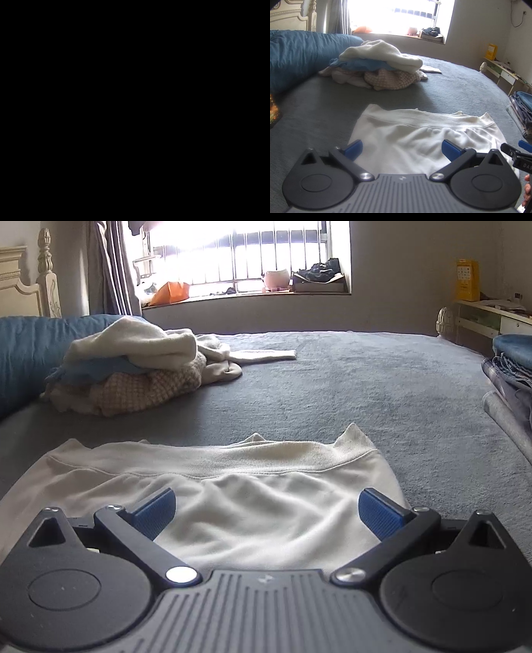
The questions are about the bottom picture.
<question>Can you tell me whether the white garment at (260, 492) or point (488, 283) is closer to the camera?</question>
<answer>the white garment at (260, 492)</answer>
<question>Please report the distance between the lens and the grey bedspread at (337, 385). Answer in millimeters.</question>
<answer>586 mm</answer>
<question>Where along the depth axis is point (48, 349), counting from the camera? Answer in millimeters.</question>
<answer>713 mm</answer>
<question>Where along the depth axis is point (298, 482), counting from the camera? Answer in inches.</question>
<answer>12.1 in</answer>
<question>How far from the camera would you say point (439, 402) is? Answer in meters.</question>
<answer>0.489 m</answer>
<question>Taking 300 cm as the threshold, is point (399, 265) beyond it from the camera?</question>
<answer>no</answer>
